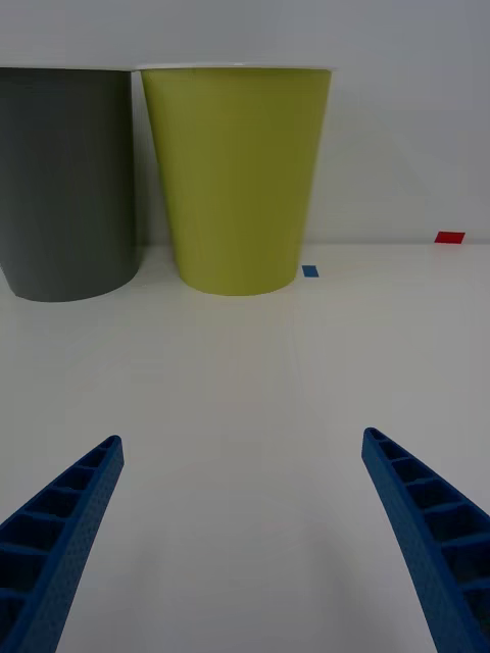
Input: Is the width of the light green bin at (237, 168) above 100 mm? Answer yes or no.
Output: Yes
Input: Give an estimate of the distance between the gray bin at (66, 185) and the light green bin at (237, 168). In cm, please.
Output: 16.7 cm
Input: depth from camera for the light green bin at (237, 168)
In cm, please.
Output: 38.5 cm
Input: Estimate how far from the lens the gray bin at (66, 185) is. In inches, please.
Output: 15.2 in
